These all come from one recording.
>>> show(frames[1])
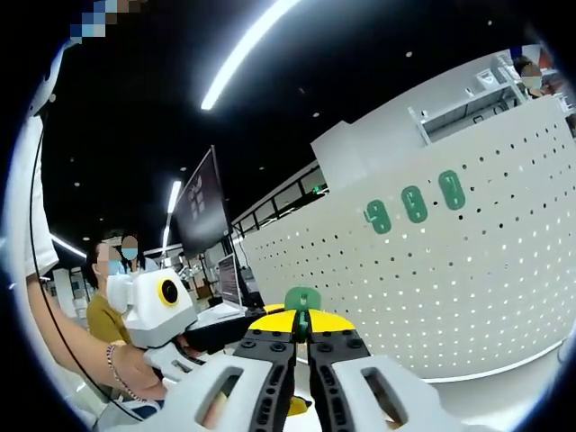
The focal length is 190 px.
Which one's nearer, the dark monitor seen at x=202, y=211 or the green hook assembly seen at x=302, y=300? It's the green hook assembly.
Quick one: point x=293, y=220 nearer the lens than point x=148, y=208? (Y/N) Y.
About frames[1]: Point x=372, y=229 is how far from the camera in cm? Its depth is about 24.4 cm.
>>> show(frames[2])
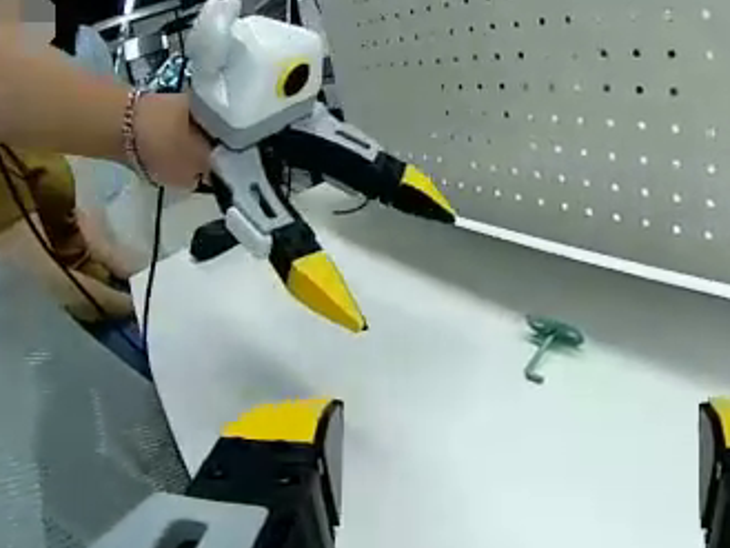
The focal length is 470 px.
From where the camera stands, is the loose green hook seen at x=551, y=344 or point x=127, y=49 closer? Closer: the loose green hook seen at x=551, y=344
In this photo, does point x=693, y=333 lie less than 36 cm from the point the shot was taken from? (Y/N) Y.
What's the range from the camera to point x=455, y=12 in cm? About 35.6 cm from the camera.
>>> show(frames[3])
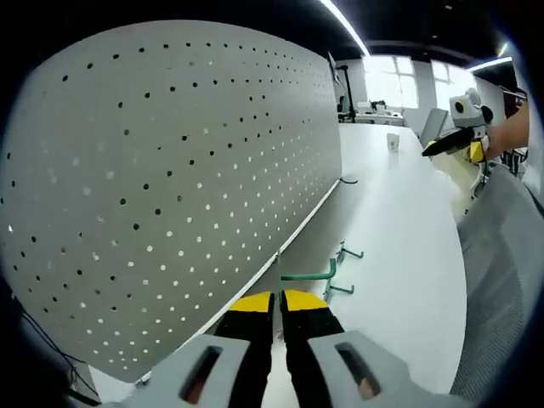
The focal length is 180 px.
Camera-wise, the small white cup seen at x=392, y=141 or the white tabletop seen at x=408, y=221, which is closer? The white tabletop, I think.
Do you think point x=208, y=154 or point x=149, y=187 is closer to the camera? Point x=149, y=187 is closer.
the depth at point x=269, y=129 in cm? Close to 23.9 cm.
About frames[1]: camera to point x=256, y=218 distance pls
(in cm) Point x=256, y=218 sits about 506.7 cm away.
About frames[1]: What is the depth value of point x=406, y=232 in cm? Its depth is about 21.1 cm.
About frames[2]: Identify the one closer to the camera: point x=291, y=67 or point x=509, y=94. Point x=291, y=67 is in front.
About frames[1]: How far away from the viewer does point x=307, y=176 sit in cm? It's 401.5 cm away.
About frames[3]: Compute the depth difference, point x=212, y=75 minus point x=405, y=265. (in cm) Looks like -8.3 cm.
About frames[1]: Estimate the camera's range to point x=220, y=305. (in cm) 88.5 cm or so.
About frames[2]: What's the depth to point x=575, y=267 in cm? Its depth is about 37.1 cm.
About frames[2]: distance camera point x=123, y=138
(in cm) It's about 29.3 cm away.
